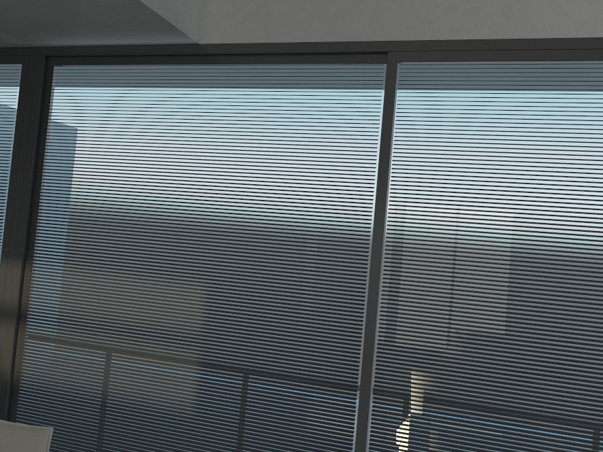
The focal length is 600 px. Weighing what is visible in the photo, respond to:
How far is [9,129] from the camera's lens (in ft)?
11.2

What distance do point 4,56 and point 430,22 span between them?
2389 mm

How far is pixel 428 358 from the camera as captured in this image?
2.64m

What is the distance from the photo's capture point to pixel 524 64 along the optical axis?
2.57m

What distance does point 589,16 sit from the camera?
251cm

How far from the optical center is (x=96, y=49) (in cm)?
326

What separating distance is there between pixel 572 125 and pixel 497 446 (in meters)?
1.39

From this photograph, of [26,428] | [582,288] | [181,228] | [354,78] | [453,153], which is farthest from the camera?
[181,228]

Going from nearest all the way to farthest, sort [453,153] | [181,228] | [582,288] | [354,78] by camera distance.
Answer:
[582,288] → [453,153] → [354,78] → [181,228]

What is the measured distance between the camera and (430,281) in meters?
2.65

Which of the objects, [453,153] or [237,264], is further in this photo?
[237,264]

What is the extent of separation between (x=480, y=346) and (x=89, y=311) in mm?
1971

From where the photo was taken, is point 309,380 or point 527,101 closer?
point 527,101

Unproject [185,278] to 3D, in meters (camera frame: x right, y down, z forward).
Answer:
(-0.58, 0.26, 3.05)

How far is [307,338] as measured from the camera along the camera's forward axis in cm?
281

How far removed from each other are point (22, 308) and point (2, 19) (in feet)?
4.97

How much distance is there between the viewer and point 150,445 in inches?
119

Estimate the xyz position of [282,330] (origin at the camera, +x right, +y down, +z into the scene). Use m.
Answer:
(-0.09, 0.49, 2.85)

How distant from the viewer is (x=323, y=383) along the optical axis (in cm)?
280

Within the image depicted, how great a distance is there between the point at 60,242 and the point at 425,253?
1.93m

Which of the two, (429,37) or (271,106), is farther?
(271,106)

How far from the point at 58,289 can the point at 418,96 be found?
7.00ft

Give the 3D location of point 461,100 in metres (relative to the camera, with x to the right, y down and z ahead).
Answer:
(0.71, -0.56, 2.65)
